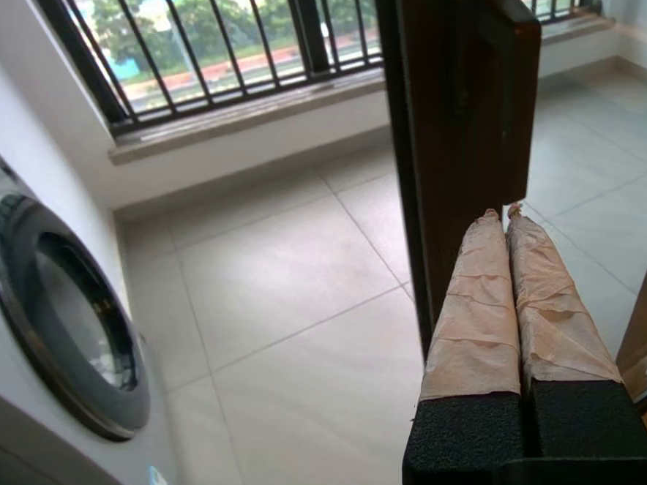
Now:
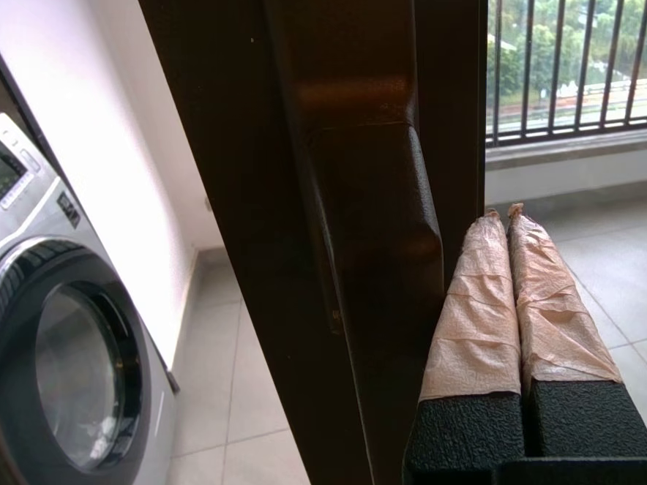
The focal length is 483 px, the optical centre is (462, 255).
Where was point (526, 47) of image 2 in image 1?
out of view
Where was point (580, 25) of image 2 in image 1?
out of view
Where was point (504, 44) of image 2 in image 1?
out of view
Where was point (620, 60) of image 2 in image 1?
out of view
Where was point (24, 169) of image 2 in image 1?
out of view
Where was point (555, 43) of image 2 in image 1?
out of view
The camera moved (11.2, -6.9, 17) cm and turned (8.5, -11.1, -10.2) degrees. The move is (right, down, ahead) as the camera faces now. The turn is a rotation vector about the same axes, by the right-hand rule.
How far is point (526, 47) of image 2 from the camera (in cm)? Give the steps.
In image 1: out of view, so can't triangulate
Depth ≈ 207.5 cm
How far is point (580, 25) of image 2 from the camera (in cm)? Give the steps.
In image 1: out of view, so can't triangulate
Depth ≈ 205.7 cm
